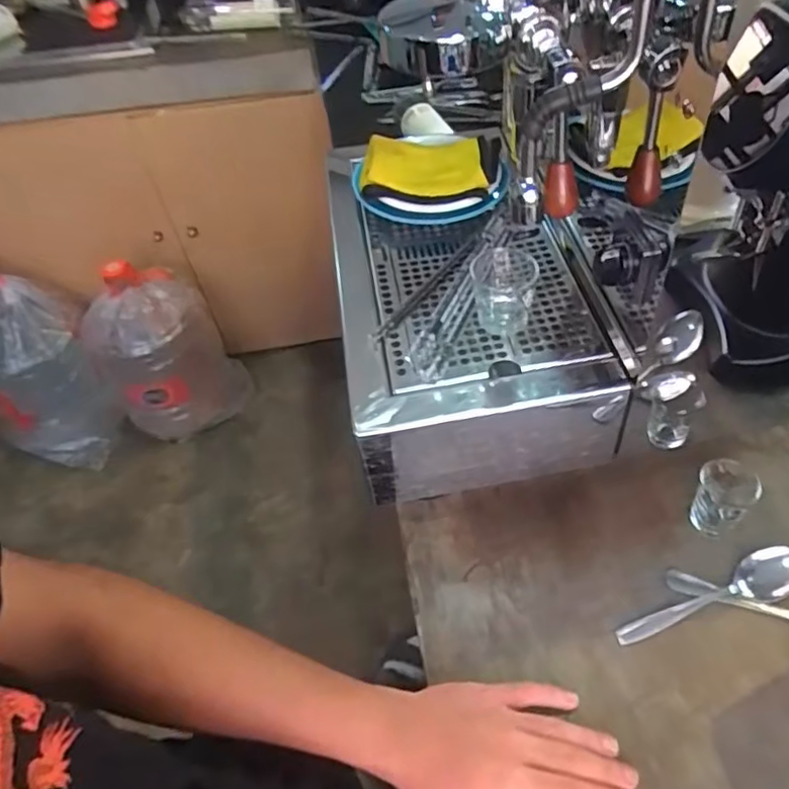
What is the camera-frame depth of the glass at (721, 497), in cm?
53.6
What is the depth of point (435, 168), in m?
0.601
